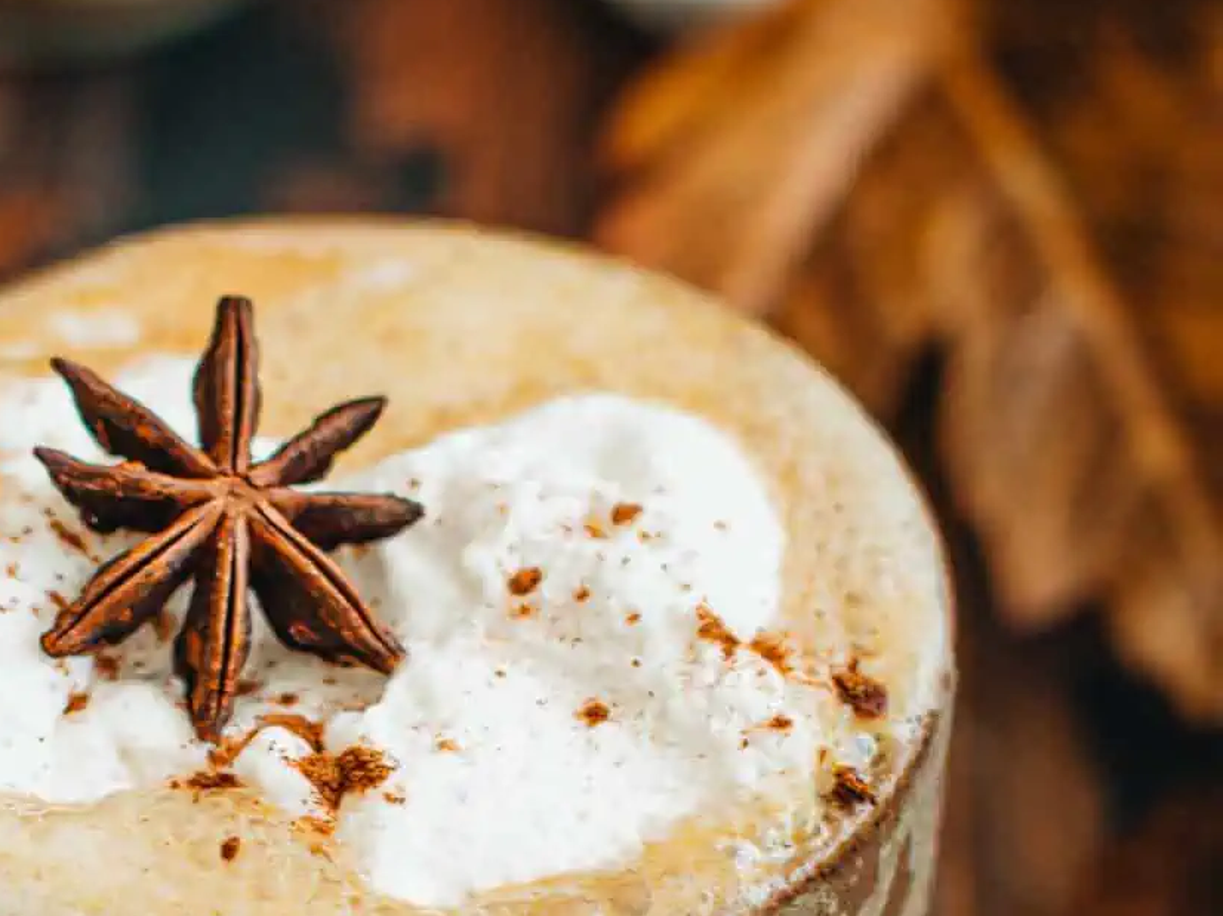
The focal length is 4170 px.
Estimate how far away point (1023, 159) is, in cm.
41.8
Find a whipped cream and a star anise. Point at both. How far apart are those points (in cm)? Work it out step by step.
Whipped cream: at (493, 637), depth ≈ 29.4 cm
Star anise: at (222, 521), depth ≈ 29.6 cm
Offset across the image ≈ 2.1 cm
Depth offset = 29.6 − 29.4 = 0.2 cm
Distance = √(offset across the image² + depth offset²) = √(2.1² + 0.2²) = 2.1 cm
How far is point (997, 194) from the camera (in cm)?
41.5
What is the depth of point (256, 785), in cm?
28.6
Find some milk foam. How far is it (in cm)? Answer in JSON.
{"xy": [473, 668], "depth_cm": 29.2}
